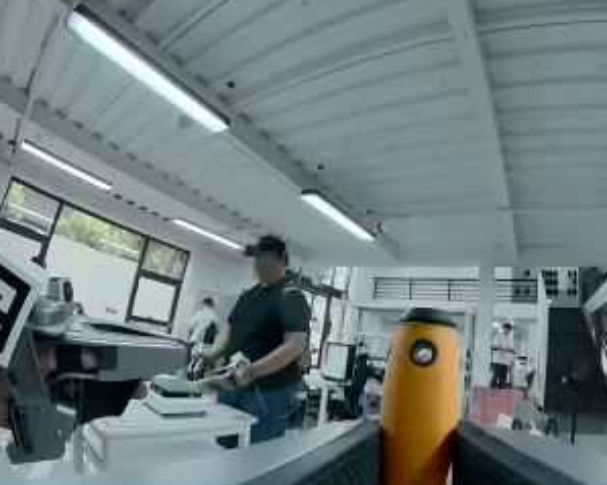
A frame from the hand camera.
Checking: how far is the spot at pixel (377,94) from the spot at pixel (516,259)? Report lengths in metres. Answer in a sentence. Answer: In the real scene, the spot at pixel (377,94) and the spot at pixel (516,259) are separated by 3.244 m, point to point.
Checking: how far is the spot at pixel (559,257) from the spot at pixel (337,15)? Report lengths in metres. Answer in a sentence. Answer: In the real scene, the spot at pixel (559,257) and the spot at pixel (337,15) are separated by 3.981 m, point to point.
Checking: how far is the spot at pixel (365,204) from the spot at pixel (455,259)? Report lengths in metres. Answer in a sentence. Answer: In the real scene, the spot at pixel (365,204) and the spot at pixel (455,259) are separated by 1.781 m, point to point.
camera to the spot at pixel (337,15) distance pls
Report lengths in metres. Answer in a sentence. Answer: Relative to the camera, the spot at pixel (337,15) sits at a depth of 1.599 m.
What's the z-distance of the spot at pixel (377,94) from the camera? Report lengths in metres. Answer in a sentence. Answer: The estimated depth of the spot at pixel (377,94) from the camera is 2.086 m.
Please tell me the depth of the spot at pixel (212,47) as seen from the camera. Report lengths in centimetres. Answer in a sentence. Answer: Measured from the camera, the spot at pixel (212,47) is 207.5 cm away.
